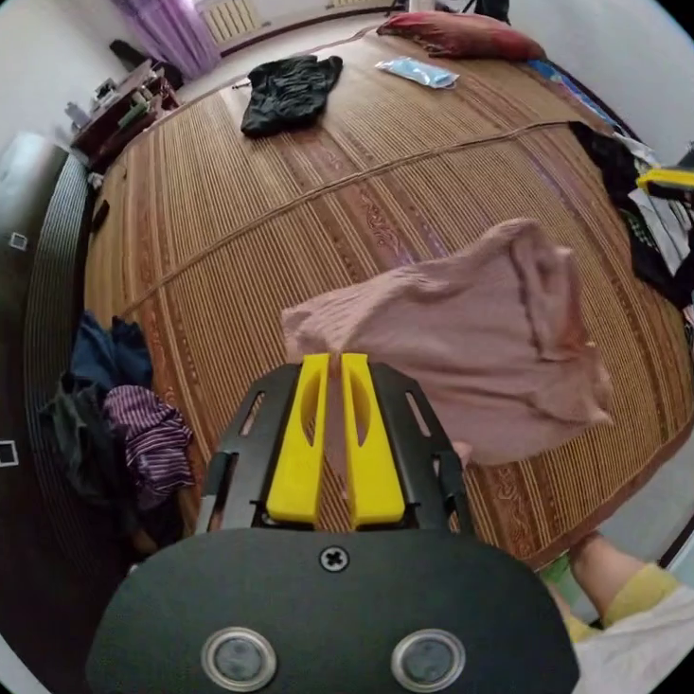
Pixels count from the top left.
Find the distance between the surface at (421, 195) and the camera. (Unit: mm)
674 mm, roughly.

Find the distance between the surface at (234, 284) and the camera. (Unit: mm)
690 mm, roughly.

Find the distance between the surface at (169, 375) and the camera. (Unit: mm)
675 mm, roughly.

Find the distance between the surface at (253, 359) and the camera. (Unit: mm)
650 mm, roughly.

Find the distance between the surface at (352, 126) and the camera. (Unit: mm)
754 mm, roughly.

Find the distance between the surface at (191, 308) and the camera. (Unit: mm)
697 mm, roughly.

